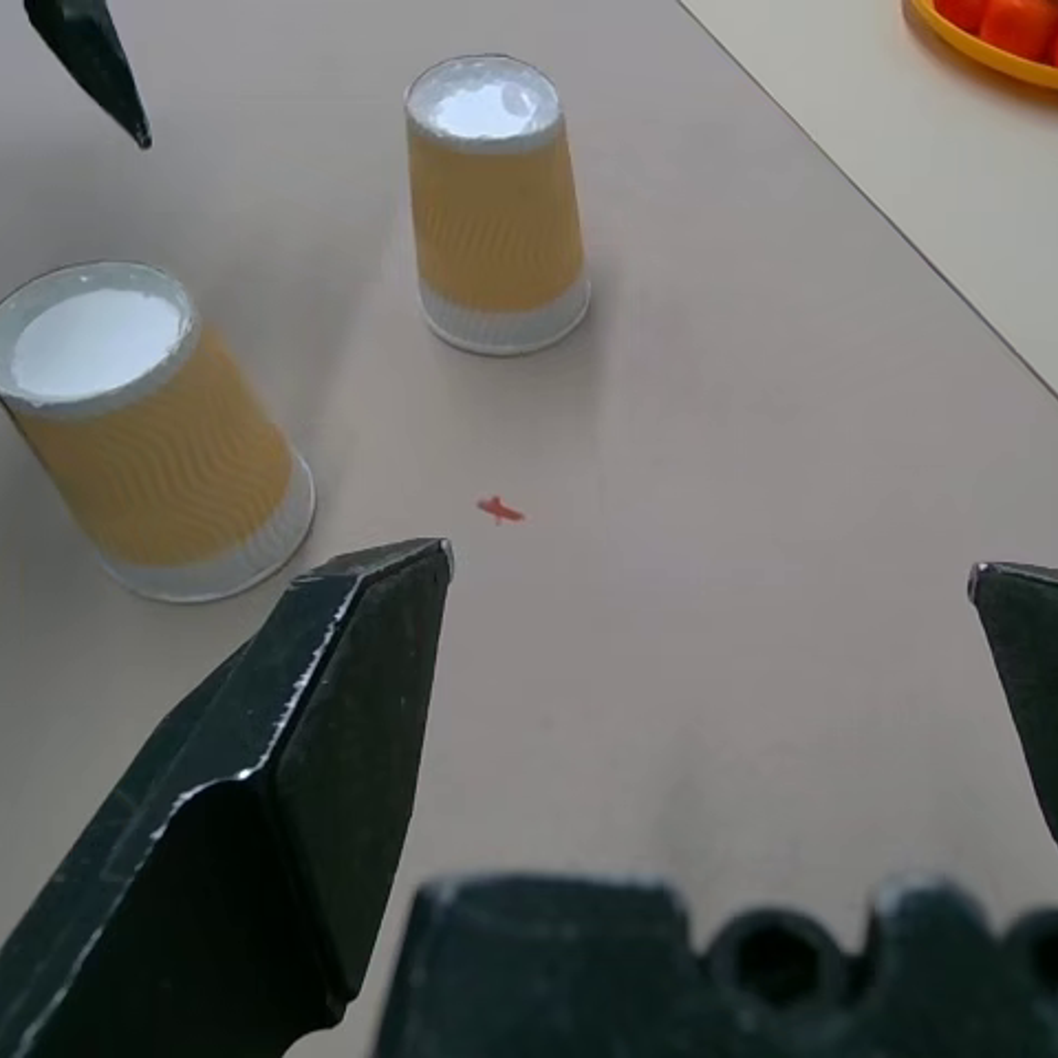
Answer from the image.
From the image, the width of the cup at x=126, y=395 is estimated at 5.6 cm.
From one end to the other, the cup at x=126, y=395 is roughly 10.1 cm.
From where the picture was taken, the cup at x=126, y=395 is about 21.6 cm away.
